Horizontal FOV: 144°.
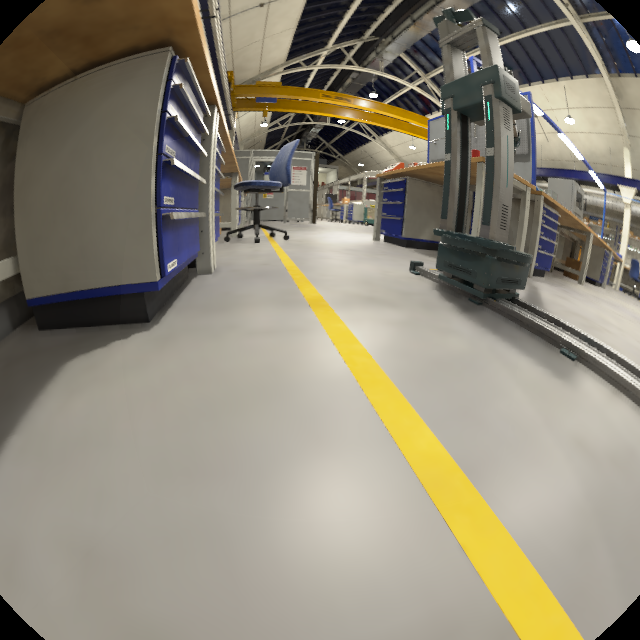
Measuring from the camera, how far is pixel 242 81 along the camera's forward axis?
211.44 inches

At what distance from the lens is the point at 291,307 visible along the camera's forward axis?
72.8cm

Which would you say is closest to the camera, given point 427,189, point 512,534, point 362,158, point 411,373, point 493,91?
point 512,534

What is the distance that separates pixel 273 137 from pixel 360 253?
1936.7 cm

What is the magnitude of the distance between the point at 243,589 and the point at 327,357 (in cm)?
40.8

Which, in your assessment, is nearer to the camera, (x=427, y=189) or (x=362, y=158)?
(x=427, y=189)

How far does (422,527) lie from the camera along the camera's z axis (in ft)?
0.599

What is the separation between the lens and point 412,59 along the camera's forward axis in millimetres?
5764

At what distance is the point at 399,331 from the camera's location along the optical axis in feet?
2.009

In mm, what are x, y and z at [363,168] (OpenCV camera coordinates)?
(3815, -13286, 19367)

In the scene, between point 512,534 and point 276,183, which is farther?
point 276,183

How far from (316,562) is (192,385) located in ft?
1.068

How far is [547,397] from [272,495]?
1.722 feet

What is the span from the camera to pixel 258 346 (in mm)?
514

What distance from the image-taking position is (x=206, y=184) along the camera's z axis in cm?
91.1

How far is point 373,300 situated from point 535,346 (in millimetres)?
546

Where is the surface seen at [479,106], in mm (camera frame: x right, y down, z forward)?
(632, -847, 609)

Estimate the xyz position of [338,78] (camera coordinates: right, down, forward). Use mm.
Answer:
(969, -12644, 9020)

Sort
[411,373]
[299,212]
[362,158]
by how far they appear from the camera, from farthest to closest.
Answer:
[362,158]
[299,212]
[411,373]

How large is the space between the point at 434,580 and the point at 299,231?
4.028m

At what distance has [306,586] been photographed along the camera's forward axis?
0.429 feet

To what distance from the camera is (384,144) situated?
1346.8cm

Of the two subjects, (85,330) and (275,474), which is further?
(85,330)
